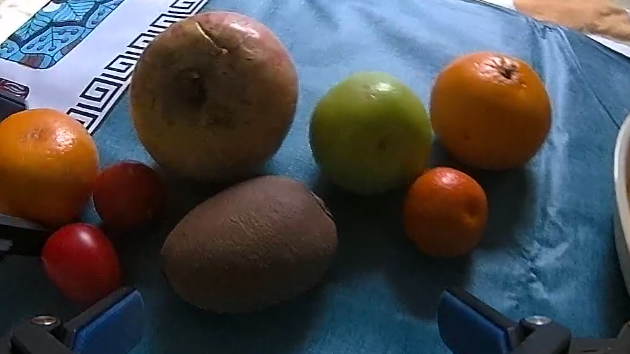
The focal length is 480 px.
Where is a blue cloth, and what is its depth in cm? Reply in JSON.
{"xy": [347, 349], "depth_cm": 17.2}
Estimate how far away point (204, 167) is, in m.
0.191
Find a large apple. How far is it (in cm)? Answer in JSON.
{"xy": [213, 96], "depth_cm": 17.9}
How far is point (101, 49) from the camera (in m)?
0.287
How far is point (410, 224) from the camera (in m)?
0.186
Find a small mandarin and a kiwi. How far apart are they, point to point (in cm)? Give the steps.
Small mandarin: pixel (444, 211), depth ≈ 17.9 cm
Kiwi: pixel (251, 244), depth ≈ 16.4 cm
Offset across the image ≈ 7.4 cm
Depth offset = 17.9 - 16.4 = 1.5 cm
Straight-line distance = sqrt(offset across the image^2 + depth offset^2) = sqrt(7.4^2 + 1.5^2) = 7.6 cm
